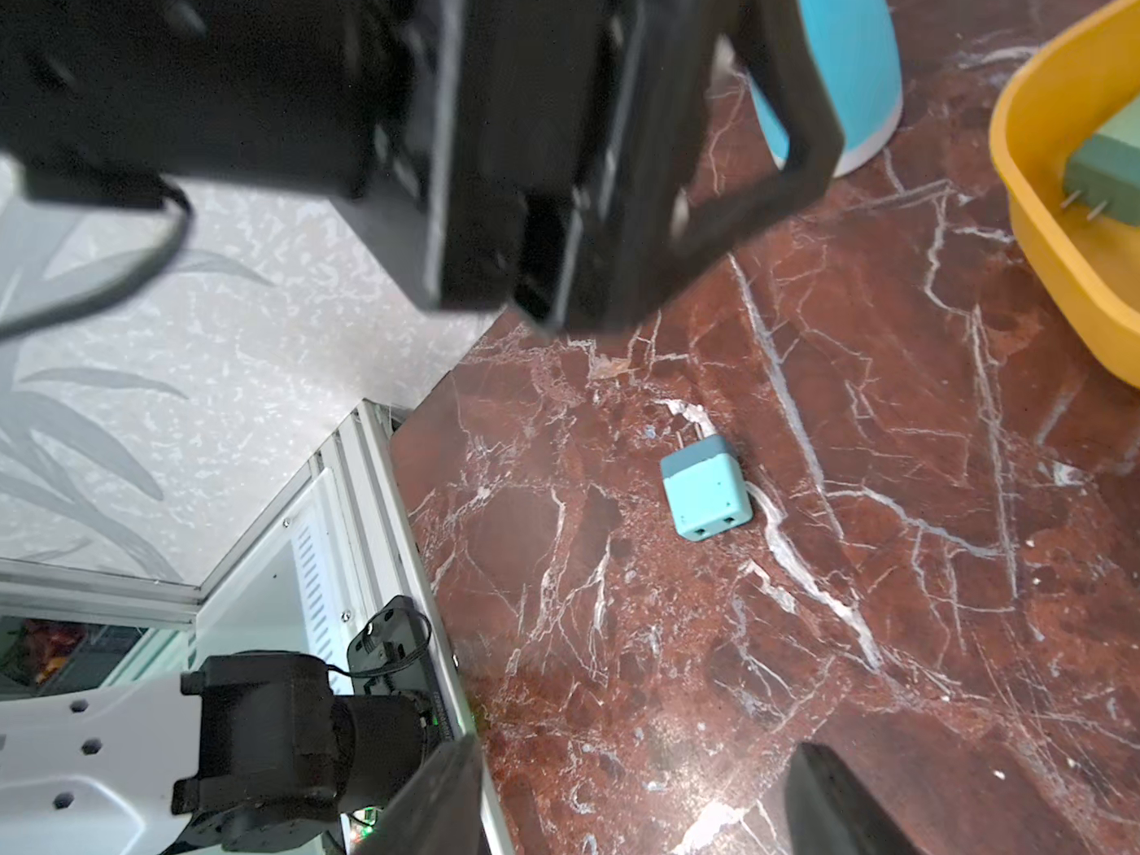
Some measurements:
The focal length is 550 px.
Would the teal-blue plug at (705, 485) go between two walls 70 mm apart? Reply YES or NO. YES
